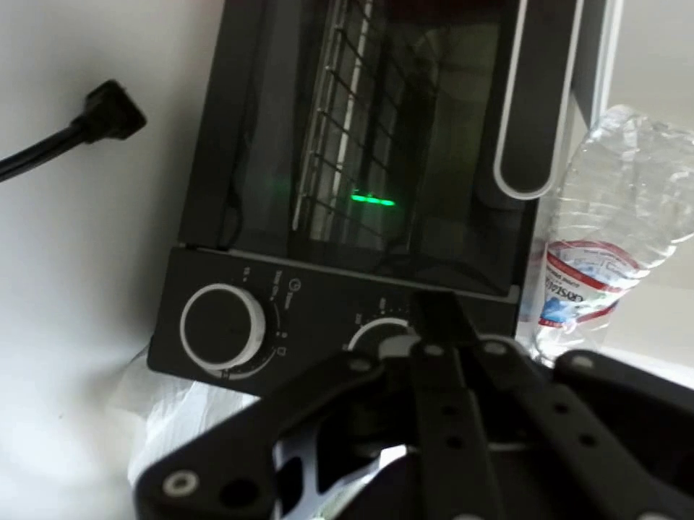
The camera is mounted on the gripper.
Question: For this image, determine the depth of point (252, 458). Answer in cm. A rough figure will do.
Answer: 9 cm

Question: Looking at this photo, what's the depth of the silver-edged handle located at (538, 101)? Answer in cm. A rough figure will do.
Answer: 25 cm

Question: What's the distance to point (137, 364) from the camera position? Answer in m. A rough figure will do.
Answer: 0.31 m

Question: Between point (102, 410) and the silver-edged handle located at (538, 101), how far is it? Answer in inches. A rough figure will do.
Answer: 11 in

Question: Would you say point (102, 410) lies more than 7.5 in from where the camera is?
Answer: yes

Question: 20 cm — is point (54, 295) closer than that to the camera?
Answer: no

